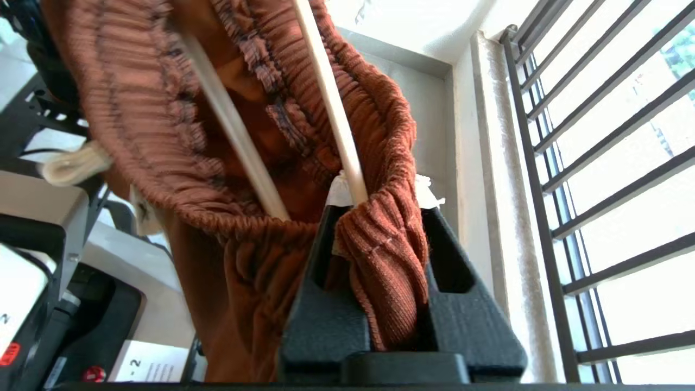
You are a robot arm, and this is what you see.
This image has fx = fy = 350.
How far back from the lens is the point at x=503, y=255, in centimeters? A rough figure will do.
77
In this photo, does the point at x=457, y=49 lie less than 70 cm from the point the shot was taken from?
no
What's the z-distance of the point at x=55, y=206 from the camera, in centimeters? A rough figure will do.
40
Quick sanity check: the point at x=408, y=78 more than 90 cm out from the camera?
yes
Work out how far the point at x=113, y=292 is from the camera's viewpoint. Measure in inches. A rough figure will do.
23
